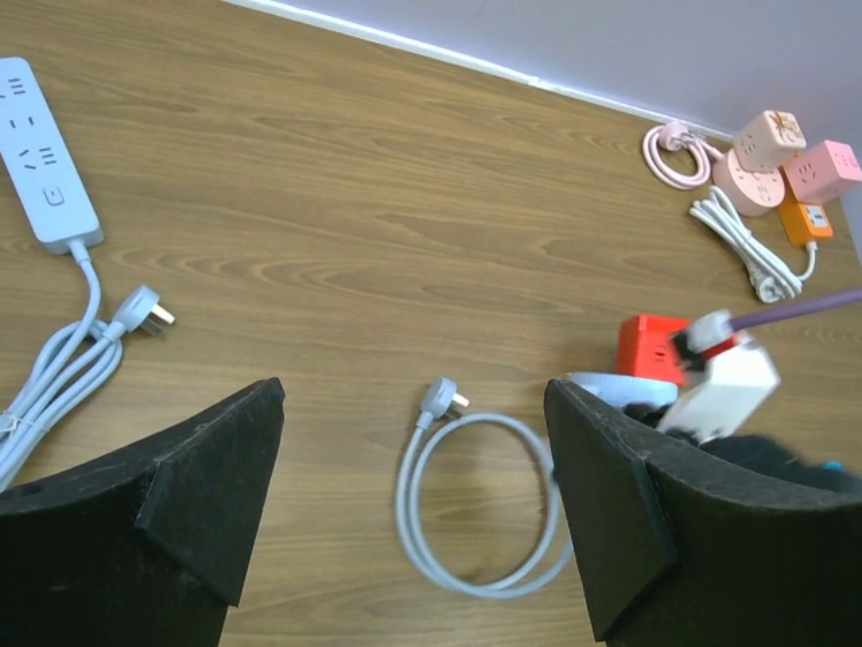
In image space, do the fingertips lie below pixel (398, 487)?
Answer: No.
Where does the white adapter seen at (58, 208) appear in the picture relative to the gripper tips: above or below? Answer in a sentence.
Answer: In the picture, the white adapter seen at (58, 208) is above the gripper tips.
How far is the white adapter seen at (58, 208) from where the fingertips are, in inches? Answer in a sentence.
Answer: The white adapter seen at (58, 208) lies roughly 15.9 inches from the fingertips.
